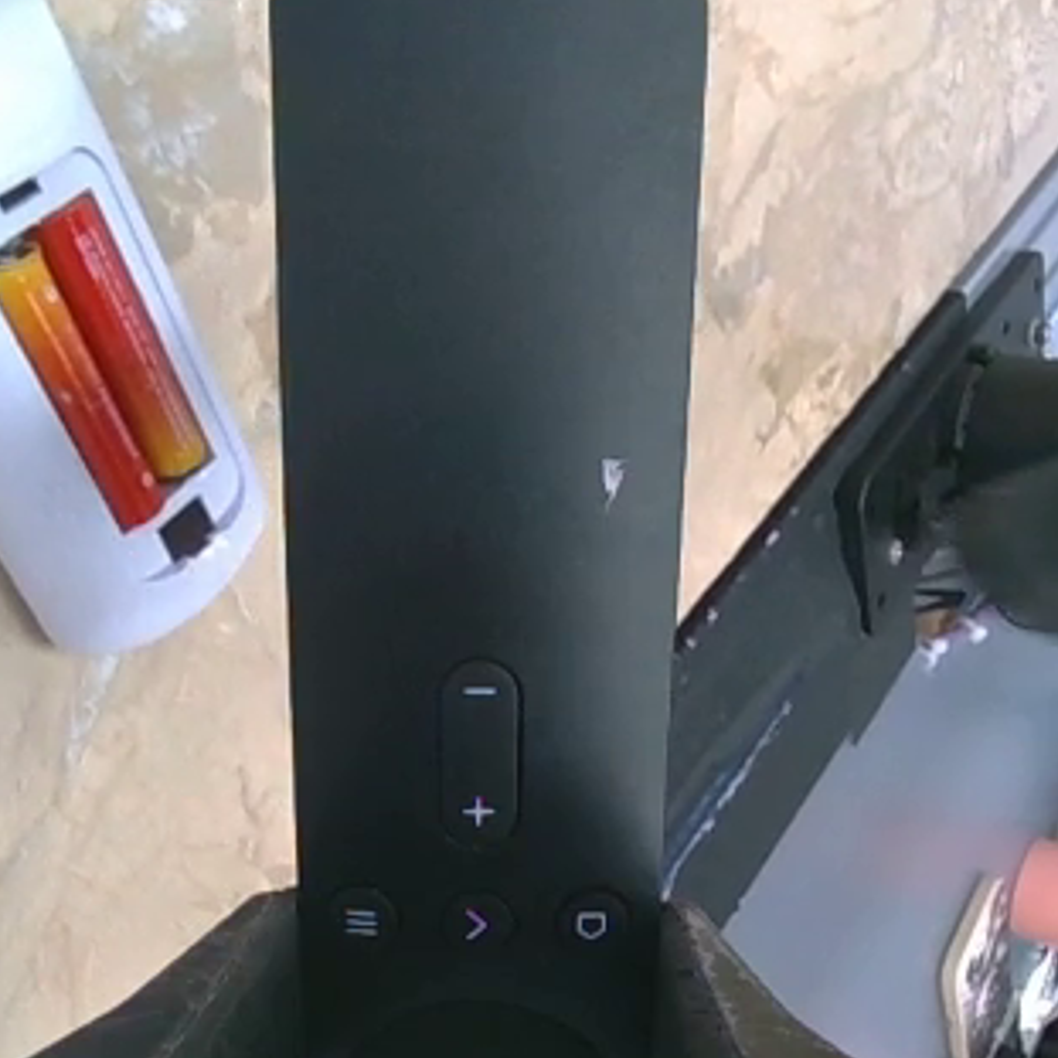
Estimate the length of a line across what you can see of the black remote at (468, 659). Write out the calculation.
Physical size ≈ 3.6 cm
Edges: (294, 659), (668, 659)
Apparent size = 668 - 294 = 374 px
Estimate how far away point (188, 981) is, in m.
0.112
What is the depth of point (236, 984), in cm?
11.0
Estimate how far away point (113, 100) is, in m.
0.206
